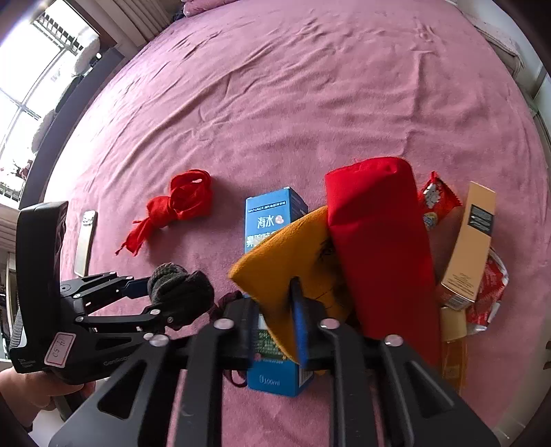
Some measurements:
Check whether the distance from the camera to the orange cloth located at (286,275) is below 0.05 m.
Nope

Between point (218,252) and point (230,119), which is further from where the shot was taken?
Point (230,119)

Which has the larger depth value, point (332,158) or point (207,171)?
Point (207,171)

Which is the more distant of point (418,271) and point (313,94)?
Point (313,94)

